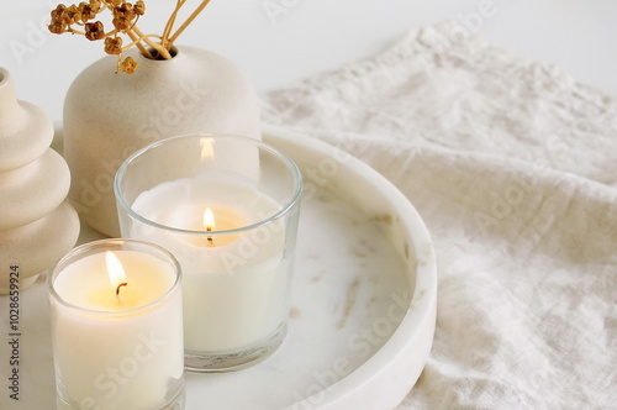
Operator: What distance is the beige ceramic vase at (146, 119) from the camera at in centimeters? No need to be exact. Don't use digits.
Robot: sixty-seven centimetres
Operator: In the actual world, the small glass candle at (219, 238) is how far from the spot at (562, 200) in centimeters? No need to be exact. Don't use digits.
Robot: twenty-four centimetres
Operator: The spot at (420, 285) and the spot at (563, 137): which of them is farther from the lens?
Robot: the spot at (563, 137)
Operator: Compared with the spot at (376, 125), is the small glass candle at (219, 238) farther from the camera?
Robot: no
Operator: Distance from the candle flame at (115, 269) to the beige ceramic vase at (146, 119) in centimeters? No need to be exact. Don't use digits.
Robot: ten centimetres
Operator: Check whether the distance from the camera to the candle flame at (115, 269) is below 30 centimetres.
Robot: no
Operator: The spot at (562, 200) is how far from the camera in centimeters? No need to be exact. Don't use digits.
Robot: seventy-seven centimetres
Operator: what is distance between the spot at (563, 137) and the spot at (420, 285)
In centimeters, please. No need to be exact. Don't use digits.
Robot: twenty-four centimetres
